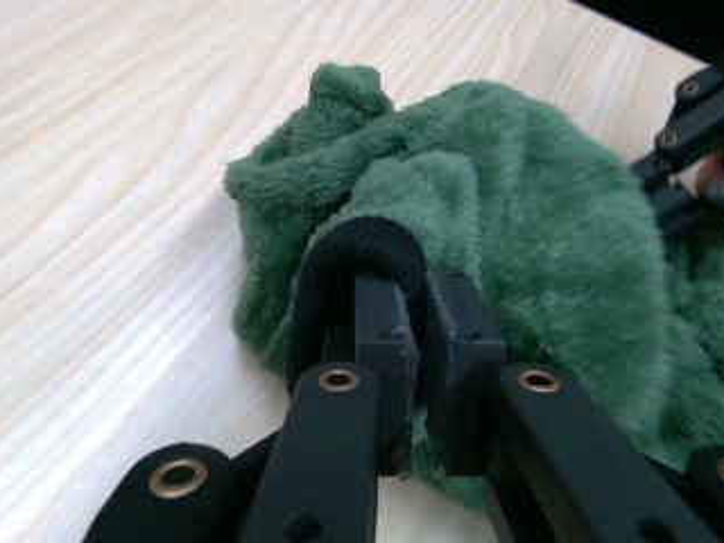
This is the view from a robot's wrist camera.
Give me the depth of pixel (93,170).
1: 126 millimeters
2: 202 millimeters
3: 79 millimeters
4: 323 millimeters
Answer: 2
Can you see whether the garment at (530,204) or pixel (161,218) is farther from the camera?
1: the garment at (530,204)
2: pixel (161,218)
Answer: 2
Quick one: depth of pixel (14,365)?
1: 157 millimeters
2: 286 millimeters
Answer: 1
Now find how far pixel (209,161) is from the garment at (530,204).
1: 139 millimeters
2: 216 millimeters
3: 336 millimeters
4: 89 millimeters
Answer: 1
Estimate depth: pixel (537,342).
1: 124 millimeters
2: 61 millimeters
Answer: 1
